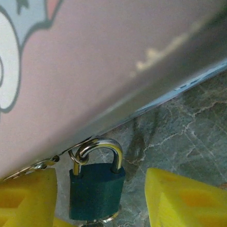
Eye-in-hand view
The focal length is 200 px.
Query: What lateral and vertical jog brings the TCP onto the line toward the small dark teal padlock at (96, 189) (mm)?
Result: 2 millimeters to the left, 6 millimeters down
Query: What is the depth value of the small dark teal padlock at (96, 189)?
A. 56 millimeters
B. 19 millimeters
C. 33 millimeters
D. 95 millimeters
Result: D
